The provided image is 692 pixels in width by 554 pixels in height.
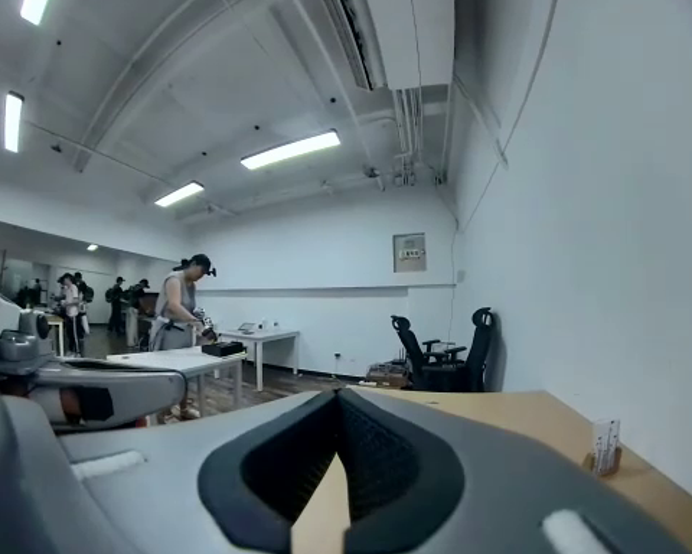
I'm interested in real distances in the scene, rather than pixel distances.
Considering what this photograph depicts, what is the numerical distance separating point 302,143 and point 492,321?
7.908 feet

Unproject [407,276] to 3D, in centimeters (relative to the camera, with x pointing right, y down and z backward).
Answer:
(86.8, -1.3, -302.7)

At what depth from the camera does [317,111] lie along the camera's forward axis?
83.51 inches

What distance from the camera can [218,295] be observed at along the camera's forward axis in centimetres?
428.3

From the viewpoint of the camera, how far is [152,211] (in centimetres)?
372.2

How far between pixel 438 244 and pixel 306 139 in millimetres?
2150

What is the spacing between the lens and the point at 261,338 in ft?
8.921

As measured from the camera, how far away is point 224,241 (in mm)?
4279

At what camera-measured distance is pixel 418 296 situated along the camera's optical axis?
294.2 cm

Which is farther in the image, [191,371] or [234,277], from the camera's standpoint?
[234,277]

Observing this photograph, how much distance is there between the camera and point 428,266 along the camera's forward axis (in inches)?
115.68

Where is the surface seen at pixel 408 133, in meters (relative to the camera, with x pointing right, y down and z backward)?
(0.697, -1.588, -2.133)

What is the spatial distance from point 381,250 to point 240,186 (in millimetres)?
2710

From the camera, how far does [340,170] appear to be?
3.155 meters

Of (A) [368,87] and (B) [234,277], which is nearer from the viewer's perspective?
(A) [368,87]

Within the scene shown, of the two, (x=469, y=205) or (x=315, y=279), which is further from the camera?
(x=315, y=279)

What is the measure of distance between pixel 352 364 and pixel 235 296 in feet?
8.817

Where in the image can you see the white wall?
(603,208)

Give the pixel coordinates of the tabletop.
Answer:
[554, 426]
